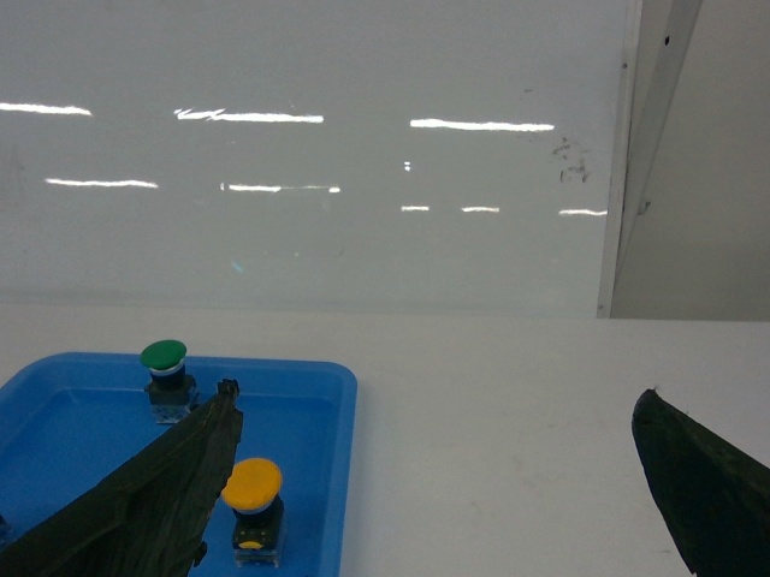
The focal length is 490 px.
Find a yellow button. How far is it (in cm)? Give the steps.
Pixel: (255, 480)
Endpoints: (241, 510), (265, 459)
Span in the image = √((265 - 241)² + (510 - 459)²) = 56 px
Actual span ≈ 3.5 cm
Distance from the camera = focal length × actual span / span in the image = 490 × 3.5 / 56 = 30.6 cm
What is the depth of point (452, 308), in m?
0.664
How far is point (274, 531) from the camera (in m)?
0.323
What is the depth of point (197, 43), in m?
0.571
